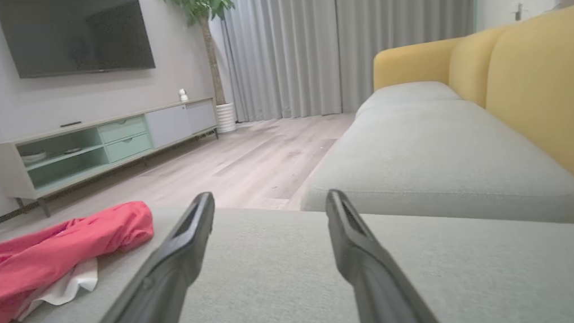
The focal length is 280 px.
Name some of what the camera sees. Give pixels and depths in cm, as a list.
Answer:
- garment (46, 252): 32.3 cm
- TV stand (91, 150): 192.7 cm

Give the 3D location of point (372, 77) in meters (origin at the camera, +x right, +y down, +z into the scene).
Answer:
(1.066, -1.053, 3.646)

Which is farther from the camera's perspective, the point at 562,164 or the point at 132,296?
the point at 562,164

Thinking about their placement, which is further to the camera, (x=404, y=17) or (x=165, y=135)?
(x=404, y=17)

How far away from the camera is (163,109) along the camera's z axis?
252.3 centimetres

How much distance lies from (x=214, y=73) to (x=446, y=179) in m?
3.415

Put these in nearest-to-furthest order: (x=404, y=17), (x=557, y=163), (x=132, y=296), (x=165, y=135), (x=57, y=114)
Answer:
1. (x=132, y=296)
2. (x=557, y=163)
3. (x=57, y=114)
4. (x=165, y=135)
5. (x=404, y=17)

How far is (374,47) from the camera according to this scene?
3.533 meters

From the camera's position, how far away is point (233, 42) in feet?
13.345

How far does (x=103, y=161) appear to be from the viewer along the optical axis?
6.632ft

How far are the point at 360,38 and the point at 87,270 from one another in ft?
12.409

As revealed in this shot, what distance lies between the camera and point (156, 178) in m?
2.121

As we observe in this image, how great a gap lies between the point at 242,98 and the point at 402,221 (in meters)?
4.111

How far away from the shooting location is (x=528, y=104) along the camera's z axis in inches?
35.17

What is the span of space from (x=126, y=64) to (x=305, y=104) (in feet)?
7.573

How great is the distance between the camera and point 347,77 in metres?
3.735

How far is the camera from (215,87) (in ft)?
11.824

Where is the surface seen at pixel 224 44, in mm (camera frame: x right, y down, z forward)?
(-912, -1701, 4091)
